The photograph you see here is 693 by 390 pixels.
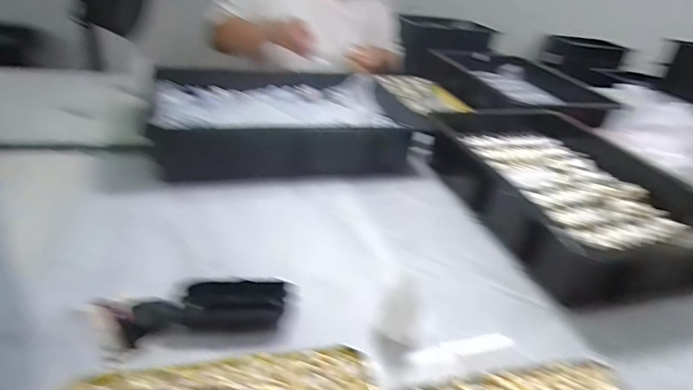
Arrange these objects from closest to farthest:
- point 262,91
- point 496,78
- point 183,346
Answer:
point 183,346 → point 262,91 → point 496,78

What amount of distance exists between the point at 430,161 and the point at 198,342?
495 millimetres

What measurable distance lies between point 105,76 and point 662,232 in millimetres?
1098

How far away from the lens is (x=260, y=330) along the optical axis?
43.8 cm

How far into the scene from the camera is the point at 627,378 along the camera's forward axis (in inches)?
18.31

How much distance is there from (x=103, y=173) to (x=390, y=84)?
2.416ft

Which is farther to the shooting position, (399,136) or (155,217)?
(399,136)

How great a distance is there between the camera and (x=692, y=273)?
530mm

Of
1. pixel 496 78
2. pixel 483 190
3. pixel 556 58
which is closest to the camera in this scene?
pixel 483 190

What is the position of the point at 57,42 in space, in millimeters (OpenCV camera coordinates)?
(-723, -381, 1148)

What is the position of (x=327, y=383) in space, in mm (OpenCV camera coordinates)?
(-16, 160, 374)

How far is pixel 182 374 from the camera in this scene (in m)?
0.366

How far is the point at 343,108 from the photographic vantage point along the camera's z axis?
0.939 m

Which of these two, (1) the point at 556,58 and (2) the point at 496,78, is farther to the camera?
(1) the point at 556,58

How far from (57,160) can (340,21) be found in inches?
32.80

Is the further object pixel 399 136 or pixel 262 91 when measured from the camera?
pixel 262 91

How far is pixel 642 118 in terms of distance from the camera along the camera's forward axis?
96.2 centimetres

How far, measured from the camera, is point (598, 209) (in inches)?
24.97

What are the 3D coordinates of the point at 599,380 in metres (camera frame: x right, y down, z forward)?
(0.239, 0.175, 0.404)

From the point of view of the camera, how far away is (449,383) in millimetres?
391

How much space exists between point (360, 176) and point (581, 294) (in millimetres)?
362

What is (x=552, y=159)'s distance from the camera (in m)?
0.770

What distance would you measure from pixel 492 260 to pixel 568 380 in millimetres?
197
